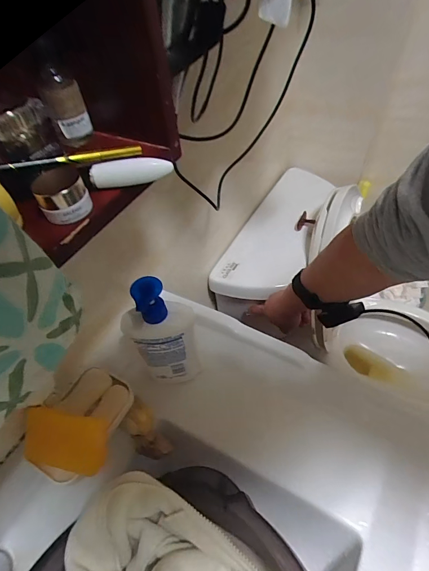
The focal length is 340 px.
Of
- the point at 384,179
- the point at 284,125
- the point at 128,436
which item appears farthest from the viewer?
the point at 384,179

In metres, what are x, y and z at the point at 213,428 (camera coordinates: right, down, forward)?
(-0.001, 0.199, 0.471)

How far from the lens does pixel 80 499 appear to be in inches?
16.60

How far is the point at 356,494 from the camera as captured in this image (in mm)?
400

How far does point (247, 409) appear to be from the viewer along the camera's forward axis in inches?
18.68

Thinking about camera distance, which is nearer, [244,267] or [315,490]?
[315,490]

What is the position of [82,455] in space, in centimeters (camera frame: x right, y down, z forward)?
(-14.5, 18.6, 37.2)

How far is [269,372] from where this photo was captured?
0.486 m

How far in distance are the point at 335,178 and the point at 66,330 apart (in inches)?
41.84

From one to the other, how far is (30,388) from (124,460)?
0.329 meters

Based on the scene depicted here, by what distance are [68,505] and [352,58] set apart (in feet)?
3.361

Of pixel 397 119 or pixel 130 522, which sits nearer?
pixel 130 522

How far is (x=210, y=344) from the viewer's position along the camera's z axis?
517 mm

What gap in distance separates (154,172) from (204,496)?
1.039ft

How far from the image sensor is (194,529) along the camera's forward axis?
322 mm

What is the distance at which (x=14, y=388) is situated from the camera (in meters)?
0.164

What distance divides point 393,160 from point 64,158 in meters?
1.082

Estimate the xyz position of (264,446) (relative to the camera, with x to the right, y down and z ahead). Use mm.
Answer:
(66, 213, 448)

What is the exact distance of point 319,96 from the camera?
83.6cm

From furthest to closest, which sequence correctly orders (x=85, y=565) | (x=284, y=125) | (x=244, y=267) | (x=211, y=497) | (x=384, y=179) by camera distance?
(x=384, y=179) > (x=284, y=125) > (x=244, y=267) > (x=85, y=565) > (x=211, y=497)

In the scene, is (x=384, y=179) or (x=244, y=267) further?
(x=384, y=179)

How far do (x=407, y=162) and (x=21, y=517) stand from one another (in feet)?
4.216

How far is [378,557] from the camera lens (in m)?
0.363
